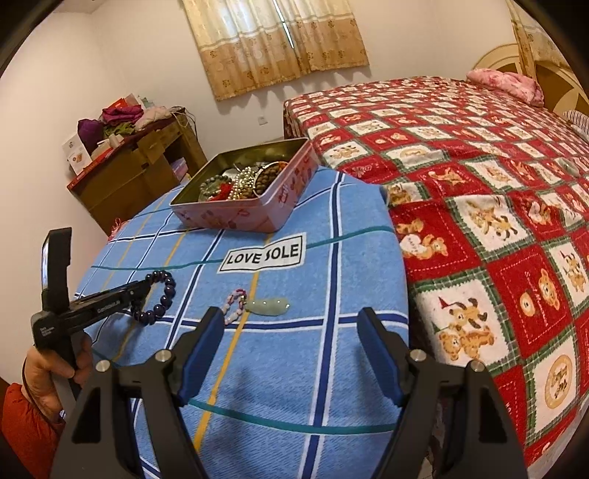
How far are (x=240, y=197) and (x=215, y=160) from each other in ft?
0.445

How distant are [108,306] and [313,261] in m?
0.208

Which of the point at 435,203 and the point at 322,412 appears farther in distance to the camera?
the point at 435,203

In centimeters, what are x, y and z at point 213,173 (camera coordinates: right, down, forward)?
(-14.1, -14.9, 39.6)

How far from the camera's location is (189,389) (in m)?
0.062

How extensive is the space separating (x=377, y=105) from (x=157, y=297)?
0.752 meters

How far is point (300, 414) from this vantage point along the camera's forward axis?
113mm

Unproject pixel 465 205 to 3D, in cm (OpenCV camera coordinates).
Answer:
(19.3, -5.0, 18.5)

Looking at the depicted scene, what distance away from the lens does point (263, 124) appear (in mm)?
1979

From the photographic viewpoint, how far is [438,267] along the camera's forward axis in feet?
0.557

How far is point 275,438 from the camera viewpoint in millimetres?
104

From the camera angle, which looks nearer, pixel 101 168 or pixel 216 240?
pixel 216 240

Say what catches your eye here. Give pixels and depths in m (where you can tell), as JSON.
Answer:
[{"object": "wooden cabinet", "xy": [140, 173], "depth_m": 1.005}, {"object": "pale green jade pendant", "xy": [269, 306], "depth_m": 0.189}, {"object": "red patterned quilt", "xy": [479, 166]}, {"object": "pink tin", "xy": [236, 219], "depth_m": 0.269}, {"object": "bracelet", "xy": [168, 295]}]

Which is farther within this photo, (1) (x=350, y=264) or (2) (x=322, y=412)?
(1) (x=350, y=264)

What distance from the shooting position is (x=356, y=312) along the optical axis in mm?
150

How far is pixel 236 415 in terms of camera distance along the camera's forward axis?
12.1 centimetres

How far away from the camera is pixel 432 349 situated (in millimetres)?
141

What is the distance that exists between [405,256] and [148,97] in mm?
2478
